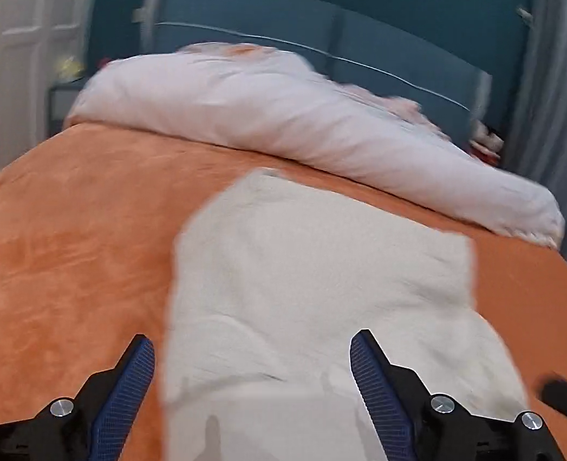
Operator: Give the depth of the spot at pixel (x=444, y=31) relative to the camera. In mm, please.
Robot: 1459
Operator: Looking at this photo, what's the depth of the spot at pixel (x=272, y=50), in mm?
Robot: 1235
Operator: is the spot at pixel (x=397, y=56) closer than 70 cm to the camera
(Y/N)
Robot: N
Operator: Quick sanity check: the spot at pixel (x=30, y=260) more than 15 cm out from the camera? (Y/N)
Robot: Y
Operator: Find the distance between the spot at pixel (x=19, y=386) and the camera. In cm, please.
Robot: 19.7
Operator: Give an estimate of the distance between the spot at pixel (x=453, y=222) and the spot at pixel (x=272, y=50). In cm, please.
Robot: 95.6
